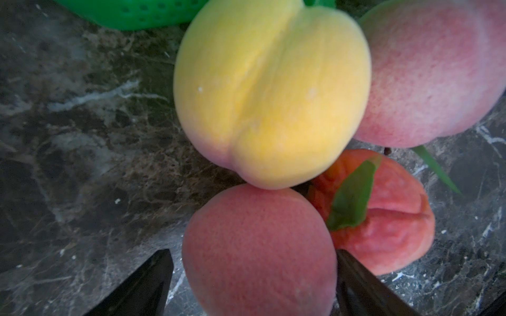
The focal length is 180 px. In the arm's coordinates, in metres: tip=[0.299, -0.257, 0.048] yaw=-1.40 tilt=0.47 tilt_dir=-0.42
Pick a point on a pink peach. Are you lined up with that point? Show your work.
Pink peach: at (258, 246)
Going straight down, the gripper lands at: (251, 257)
Offset right in the image ≈ -0.004 m
Offset up in the image ≈ 0.020 m
Image right, in the arm's axes = (cos(yaw), sin(yaw)) = (cos(-1.40), sin(-1.40)) = (0.170, -0.985)
Image up, in the arm's axes = (-sin(yaw), cos(yaw)) = (0.985, 0.170)
Move = offset right × image right + offset up × image up = -0.004 × (0.170, -0.985) + 0.020 × (0.985, 0.170) = (0.019, 0.007) m
Goal = tip + move = (0.299, -0.257) + (0.019, 0.007) = (0.318, -0.250) m
Distance to move = √(0.019² + 0.007²) = 0.02025 m
Lined up (within 0.02 m)? 0.02025 ≥ 0.02, so no
